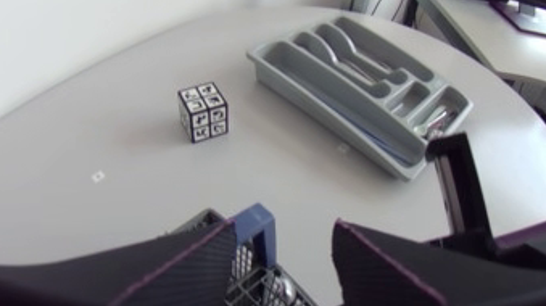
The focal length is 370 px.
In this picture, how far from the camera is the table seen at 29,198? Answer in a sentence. The distance from the camera to the table seen at 29,198 is 43.7 cm.
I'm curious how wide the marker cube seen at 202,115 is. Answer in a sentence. The marker cube seen at 202,115 is approximately 7.2 cm in width.
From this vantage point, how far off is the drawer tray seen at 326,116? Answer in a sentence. The camera is separated from the drawer tray seen at 326,116 by 56.5 cm.
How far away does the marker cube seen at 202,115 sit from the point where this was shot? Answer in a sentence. In this image, the depth of the marker cube seen at 202,115 is roughly 52.1 cm.
